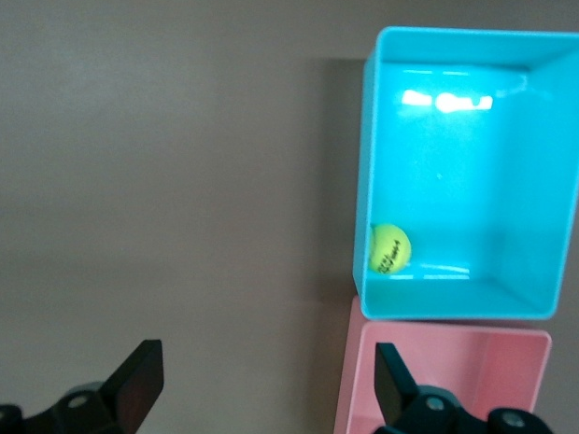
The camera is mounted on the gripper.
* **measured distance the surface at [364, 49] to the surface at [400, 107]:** 87 millimeters
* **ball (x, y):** [388, 248]
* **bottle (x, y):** Bottle not visible
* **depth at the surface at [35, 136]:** 480 millimeters
